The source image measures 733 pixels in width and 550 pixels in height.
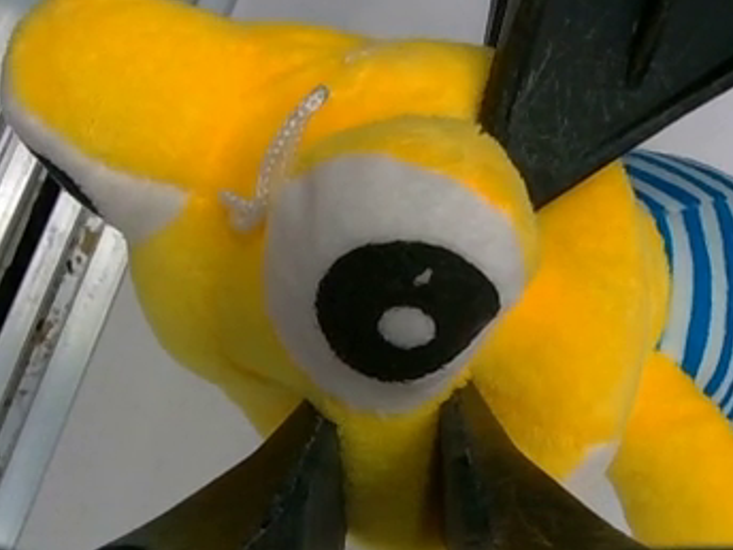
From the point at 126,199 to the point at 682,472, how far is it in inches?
4.74

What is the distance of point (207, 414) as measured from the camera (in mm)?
312

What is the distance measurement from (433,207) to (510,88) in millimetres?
32

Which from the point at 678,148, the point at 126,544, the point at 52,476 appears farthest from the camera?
the point at 678,148

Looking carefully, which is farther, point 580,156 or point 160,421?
point 160,421

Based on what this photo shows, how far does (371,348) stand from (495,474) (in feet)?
0.109

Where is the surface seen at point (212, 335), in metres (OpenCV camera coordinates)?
(-0.027, 0.011, 0.150)

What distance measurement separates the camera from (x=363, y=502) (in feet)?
0.474

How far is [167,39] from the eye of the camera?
143 mm

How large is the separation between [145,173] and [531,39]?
6.6cm

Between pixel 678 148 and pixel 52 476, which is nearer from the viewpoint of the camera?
pixel 52 476

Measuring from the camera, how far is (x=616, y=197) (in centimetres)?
15.6

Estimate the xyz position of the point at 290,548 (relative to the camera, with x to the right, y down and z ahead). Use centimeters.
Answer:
(-0.7, 2.5, 7.7)

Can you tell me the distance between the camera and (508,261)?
0.117 meters

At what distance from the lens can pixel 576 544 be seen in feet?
0.248

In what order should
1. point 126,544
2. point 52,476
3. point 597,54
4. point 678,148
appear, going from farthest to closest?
point 678,148 > point 52,476 > point 597,54 > point 126,544

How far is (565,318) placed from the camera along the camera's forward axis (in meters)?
0.148

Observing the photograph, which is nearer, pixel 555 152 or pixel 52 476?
pixel 555 152

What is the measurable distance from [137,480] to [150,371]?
3.8 centimetres

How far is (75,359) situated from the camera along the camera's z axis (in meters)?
0.303

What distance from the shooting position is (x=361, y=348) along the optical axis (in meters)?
0.124

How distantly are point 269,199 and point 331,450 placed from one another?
1.73 inches

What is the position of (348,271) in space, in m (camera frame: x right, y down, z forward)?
(-0.002, 0.000, 0.118)
